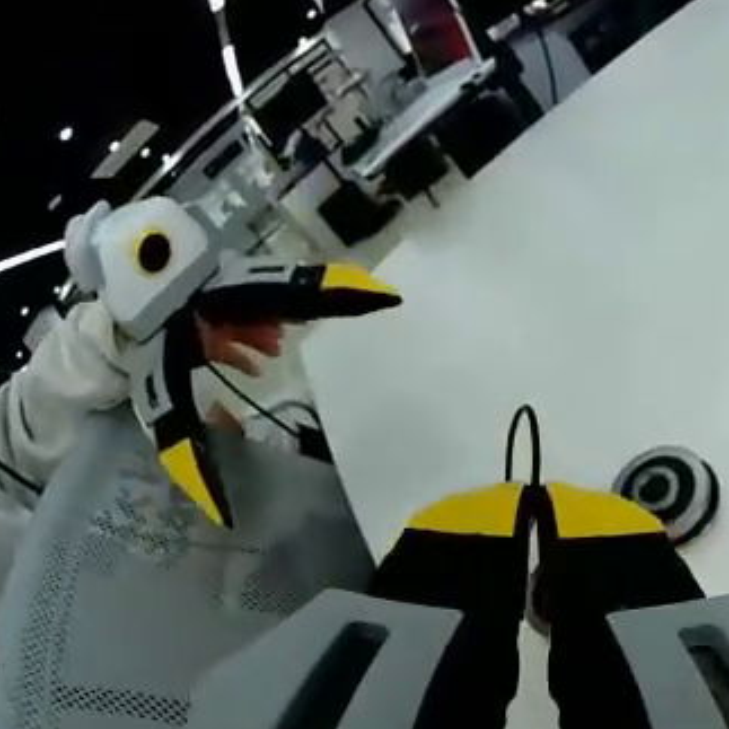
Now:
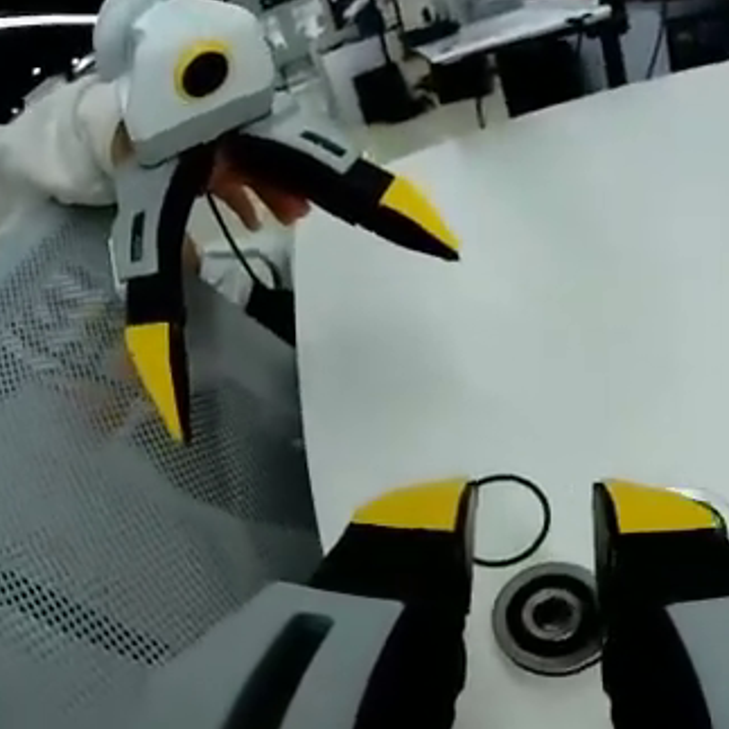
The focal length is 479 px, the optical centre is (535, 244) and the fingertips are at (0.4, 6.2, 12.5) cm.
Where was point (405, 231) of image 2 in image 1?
[349, 300]
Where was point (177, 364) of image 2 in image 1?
[207, 471]
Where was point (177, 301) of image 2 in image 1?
[194, 423]
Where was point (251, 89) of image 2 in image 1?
[197, 252]
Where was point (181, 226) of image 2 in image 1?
[187, 377]
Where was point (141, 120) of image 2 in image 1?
[122, 306]
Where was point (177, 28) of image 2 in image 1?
[118, 229]
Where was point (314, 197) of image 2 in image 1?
[279, 315]
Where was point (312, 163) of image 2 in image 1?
[264, 287]
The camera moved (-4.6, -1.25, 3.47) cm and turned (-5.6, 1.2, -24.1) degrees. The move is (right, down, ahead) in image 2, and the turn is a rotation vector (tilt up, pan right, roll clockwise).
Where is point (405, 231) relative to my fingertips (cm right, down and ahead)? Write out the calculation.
Same point in image 1: (349, 300)
Lens distortion: too large to triangulate
Depth by eye ≈ 22.4 cm
Right of the camera ≈ -6.3 cm
Down from the camera ≈ -0.6 cm
Offset = (right, down, depth) - fingertips = (-6.3, -0.6, 22.4) - (0.4, 6.2, 12.5) = (-6.7, -6.8, 9.9) cm
Between the fingers? no
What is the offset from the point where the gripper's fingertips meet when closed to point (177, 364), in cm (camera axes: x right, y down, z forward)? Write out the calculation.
Same point in image 1: (207, 471)
Lens distortion: too large to triangulate
Depth by eye ≈ 14.6 cm
Right of the camera ≈ -14.2 cm
Down from the camera ≈ 4.7 cm
Offset = (right, down, depth) - fingertips = (-14.2, 4.7, 14.6) - (0.4, 6.2, 12.5) = (-14.6, -1.5, 2.1) cm
Between the fingers? no
